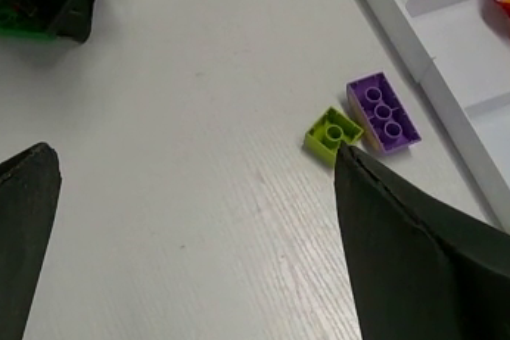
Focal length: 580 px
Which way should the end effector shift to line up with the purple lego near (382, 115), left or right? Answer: Right
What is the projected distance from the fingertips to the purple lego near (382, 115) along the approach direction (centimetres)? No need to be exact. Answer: 19 centimetres
